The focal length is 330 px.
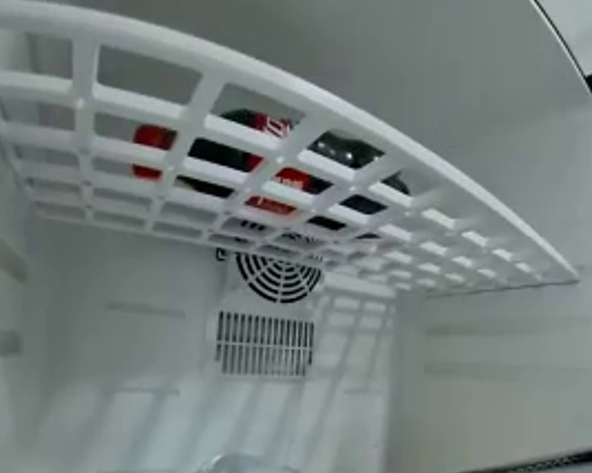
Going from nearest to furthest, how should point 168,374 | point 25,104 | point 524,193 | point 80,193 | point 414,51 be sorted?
point 25,104
point 80,193
point 168,374
point 414,51
point 524,193

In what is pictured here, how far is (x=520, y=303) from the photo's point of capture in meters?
0.254

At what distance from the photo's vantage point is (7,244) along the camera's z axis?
0.132 m

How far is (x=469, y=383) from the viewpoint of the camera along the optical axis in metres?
0.266

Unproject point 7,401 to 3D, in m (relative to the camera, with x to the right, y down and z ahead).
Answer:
(-0.155, 0.075, 0.128)

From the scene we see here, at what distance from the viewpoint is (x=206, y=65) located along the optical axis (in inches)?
3.51

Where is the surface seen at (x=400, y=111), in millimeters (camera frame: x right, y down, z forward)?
(95, -118, 312)

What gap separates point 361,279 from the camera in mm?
327

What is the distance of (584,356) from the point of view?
7.75 inches

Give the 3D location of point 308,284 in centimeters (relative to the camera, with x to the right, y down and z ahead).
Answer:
(1.0, 3.9, 27.8)

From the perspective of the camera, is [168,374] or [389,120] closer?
[168,374]

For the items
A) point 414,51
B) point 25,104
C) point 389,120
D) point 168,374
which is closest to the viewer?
point 25,104

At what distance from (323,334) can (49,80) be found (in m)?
0.262

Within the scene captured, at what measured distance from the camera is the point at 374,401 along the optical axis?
11.79 inches

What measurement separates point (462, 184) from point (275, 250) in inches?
5.86

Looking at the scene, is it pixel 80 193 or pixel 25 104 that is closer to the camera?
pixel 25 104

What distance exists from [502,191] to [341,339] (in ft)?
0.683

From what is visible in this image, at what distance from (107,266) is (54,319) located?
0.164 feet

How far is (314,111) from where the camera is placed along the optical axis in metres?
0.105

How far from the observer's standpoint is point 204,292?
243mm

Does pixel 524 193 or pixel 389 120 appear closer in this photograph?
pixel 524 193

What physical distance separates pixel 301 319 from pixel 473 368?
16.7cm

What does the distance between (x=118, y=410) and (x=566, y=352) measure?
0.339 metres
